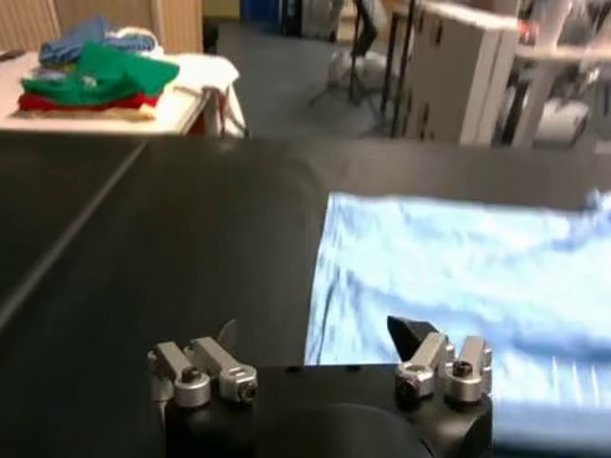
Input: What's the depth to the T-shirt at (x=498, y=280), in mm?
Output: 385 mm
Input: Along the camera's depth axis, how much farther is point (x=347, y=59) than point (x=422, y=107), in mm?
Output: 1971 mm
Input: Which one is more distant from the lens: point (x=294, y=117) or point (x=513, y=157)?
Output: point (x=294, y=117)
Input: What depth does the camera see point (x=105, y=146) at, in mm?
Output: 602 mm
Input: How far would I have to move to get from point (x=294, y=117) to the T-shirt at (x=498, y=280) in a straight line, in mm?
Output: 2860 mm
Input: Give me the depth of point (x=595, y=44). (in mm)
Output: 1341 mm
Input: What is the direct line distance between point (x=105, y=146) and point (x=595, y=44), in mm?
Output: 1525 mm
